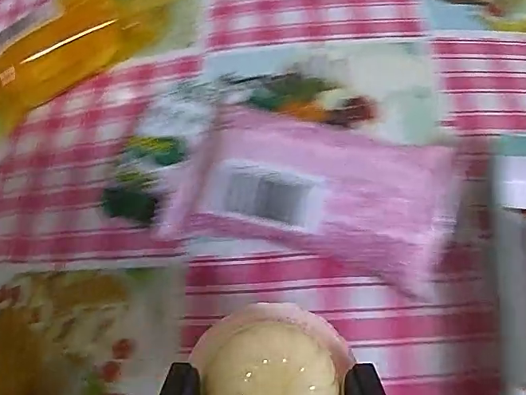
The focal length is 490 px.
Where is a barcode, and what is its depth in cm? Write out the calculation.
Location: (255, 194)
Opposite edges: (225, 186), (306, 205)
Size in the image = √((306 - 225)² + (205 - 186)²) = 83 px
Real size ≈ 3.0 cm
Distance from the camera = focal length · real size / size in the image = 490 · 3.0 / 83 = 17.7 cm
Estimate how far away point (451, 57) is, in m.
0.24
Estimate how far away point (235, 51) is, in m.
0.26
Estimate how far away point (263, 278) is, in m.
0.20
